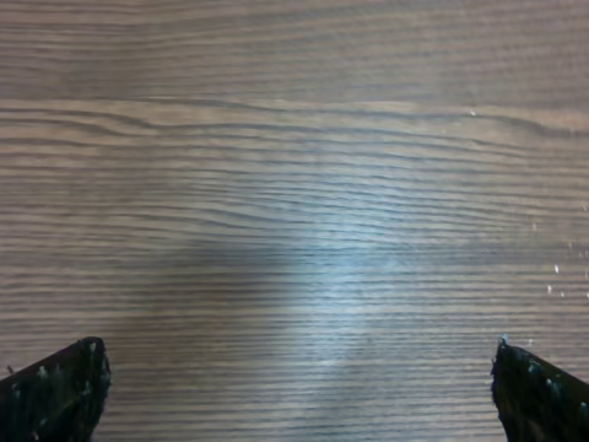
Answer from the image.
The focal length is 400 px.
[request] Guess how far pixel x=187, y=294 is from the lens. No need to be exact.
[reply] 18cm
[request] Guess how far pixel x=485, y=31 is from the lens. No need to be exact.
[reply] 21cm
[request] Guess how far pixel x=280, y=193 is from the lens. No need to be exact.
[reply] 19cm
[request] Guess how far pixel x=495, y=211 is from the lens. No need to be exact.
[reply] 19cm
[request] Guess how far pixel x=585, y=168 is from the lens. No need to be exact.
[reply] 20cm
[request] Guess how far pixel x=61, y=37 is from the lens. No need to be exact.
[reply] 20cm
